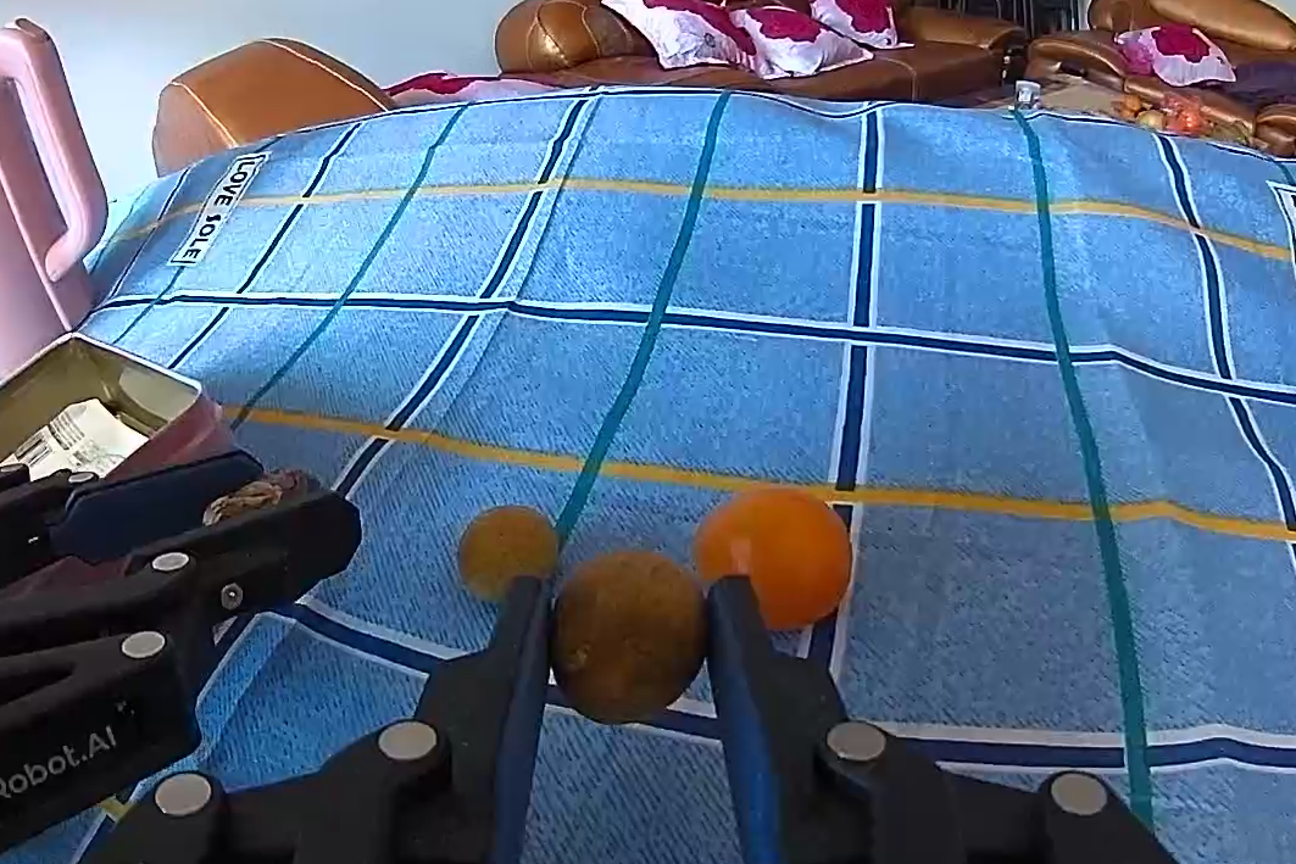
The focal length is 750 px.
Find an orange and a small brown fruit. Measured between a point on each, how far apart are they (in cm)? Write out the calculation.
Orange: pixel (779, 553), depth ≈ 16.8 cm
Small brown fruit: pixel (507, 547), depth ≈ 18.7 cm
Difference across the image ≈ 6.6 cm
Depth difference = 18.7 − 16.8 = 1.9 cm
Total distance = √(difference across the image² + depth difference²) = √(6.6² + 1.9²) = 6.9 cm
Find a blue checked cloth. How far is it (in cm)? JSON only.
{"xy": [980, 395], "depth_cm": 23.2}
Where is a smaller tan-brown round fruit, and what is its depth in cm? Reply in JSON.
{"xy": [629, 645], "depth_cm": 10.7}
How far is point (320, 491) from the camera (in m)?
0.149
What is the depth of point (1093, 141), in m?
0.288
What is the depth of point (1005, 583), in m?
0.173
